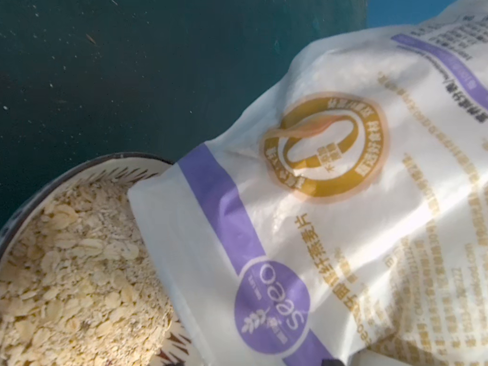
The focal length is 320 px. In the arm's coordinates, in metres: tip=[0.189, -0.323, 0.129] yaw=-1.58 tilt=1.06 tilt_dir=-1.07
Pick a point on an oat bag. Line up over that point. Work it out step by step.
Oat bag: pixel (372, 217)
Spot straight below the gripper: (109, 310)
Error right in the image ≈ 0.027 m
Error up in the image ≈ 0.040 m
Image right, in the arm's axes = (cos(yaw), sin(yaw)) = (cos(-1.58), sin(-1.58)) = (-0.009, -1.000)
Image up, in the arm's axes = (-sin(yaw), cos(yaw)) = (1.000, -0.009)
Move = error right × image right + error up × image up = 0.027 × (-0.009, -1.000) + 0.040 × (1.000, -0.009) = (0.040, -0.027) m
Target = tip + move = (0.189, -0.323) + (0.040, -0.027) = (0.229, -0.350) m
Length of the move = √(0.040² + (-0.027)²) = 0.048 m
Already lined up (within 0.02 m)? 0.048 ≥ 0.02, so no
